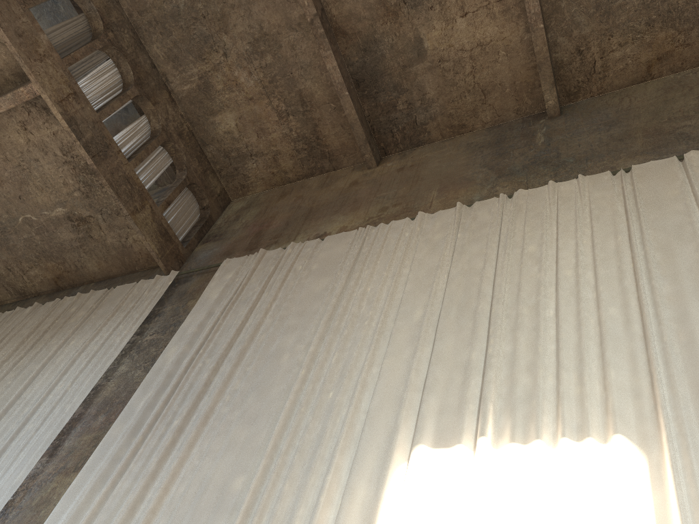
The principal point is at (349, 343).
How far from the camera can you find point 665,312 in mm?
5308

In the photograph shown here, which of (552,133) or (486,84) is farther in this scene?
(486,84)

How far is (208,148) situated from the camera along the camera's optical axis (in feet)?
39.2

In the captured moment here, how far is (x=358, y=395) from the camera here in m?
6.02

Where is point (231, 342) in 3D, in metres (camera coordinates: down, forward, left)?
(-0.01, 7.85, 1.55)

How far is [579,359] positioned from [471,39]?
6477 mm

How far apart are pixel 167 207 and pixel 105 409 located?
428 centimetres

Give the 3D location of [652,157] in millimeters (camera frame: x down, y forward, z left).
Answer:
(-2356, 7603, -3837)

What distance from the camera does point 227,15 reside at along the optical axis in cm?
1013

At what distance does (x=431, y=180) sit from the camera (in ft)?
31.5

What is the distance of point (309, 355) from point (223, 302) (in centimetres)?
250

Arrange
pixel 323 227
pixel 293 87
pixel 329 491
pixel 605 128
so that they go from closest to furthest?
pixel 329 491 < pixel 605 128 < pixel 323 227 < pixel 293 87

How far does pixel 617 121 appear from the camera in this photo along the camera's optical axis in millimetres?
8666

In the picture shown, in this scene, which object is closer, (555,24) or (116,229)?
(555,24)

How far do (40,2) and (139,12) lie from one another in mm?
1930

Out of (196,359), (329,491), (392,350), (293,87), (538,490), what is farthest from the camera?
(293,87)

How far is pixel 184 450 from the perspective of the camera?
644 cm

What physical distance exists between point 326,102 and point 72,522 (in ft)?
26.3

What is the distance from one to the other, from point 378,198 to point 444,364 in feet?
15.6

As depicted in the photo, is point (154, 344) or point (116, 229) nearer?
point (154, 344)

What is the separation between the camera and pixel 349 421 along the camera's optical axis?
5.79 meters

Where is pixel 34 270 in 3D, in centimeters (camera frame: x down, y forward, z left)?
(-150, 1237, 649)

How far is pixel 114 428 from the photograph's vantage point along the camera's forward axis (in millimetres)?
7383
